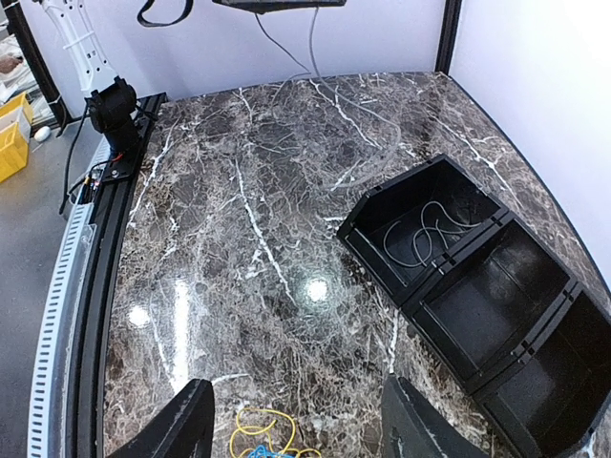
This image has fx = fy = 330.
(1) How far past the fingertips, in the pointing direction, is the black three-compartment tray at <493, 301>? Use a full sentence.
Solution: To be level with the black three-compartment tray at <493, 301>, the gripper must still advance 0.215 meters.
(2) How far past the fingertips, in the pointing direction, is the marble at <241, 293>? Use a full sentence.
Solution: To be level with the marble at <241, 293>, the gripper must still advance 0.252 meters.
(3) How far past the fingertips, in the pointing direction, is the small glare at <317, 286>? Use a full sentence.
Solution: To be level with the small glare at <317, 286>, the gripper must still advance 0.256 meters.
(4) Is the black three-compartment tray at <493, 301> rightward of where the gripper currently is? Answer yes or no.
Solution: Yes
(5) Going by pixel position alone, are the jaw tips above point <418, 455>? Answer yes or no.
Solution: Yes.
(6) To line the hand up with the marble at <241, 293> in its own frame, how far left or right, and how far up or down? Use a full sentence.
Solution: To line the gripper up with the marble at <241, 293> in its own frame, it should move 0.068 meters to the left and 0.148 meters down.
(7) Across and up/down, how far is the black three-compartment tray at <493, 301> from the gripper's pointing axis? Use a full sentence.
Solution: The alignment correction needed for the black three-compartment tray at <493, 301> in gripper coordinates is 0.241 meters to the right and 0.142 meters down.
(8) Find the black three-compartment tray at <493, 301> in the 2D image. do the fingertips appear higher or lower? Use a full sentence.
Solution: The fingertips are lower in the 2D image.
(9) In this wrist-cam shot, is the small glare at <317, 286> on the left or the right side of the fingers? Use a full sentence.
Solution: With respect to the fingers, the small glare at <317, 286> is located on the right.
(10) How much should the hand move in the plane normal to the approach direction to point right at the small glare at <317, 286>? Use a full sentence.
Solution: The sideways and vertical offset from the gripper's axis to the small glare at <317, 286> is 0.023 meters to the right and 0.139 meters down.
